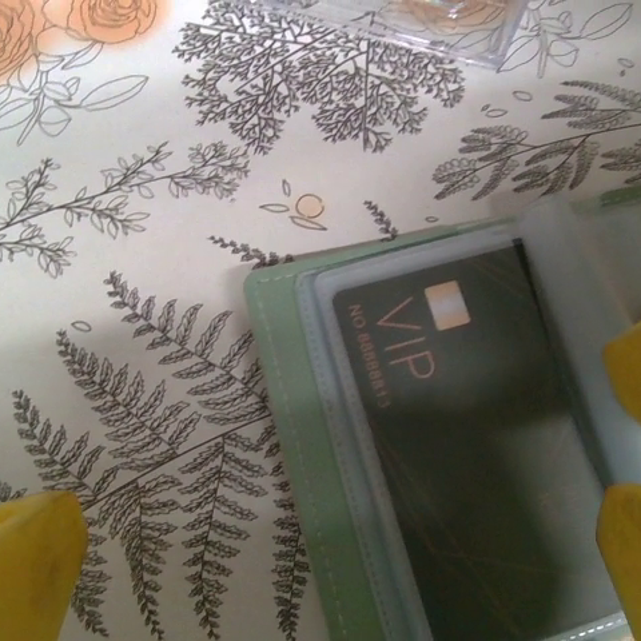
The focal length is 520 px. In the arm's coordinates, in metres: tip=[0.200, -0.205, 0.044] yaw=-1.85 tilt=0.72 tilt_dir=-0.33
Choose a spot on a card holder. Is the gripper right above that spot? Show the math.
Card holder: at (281, 401)
Where the gripper would land: (336, 501)
Error right in the image: about -0.013 m
Error up in the image: about 0.022 m
Image right, in the arm's axes = (cos(yaw), sin(yaw)) = (cos(-1.85), sin(-1.85)) = (-0.276, -0.961)
Image up, in the arm's axes = (-sin(yaw), cos(yaw)) = (0.961, -0.276)
Move = error right * image right + error up * image up = -0.013 * (-0.276, -0.961) + 0.022 * (0.961, -0.276) = (0.025, 0.006) m
New position = tip + move = (0.200, -0.205) + (0.025, 0.006) = (0.225, -0.199) m
Distance to move = sqrt(0.025^2 + 0.006^2) = 0.026 m
Lined up (within 0.02 m)? 0.026 >= 0.02, so no
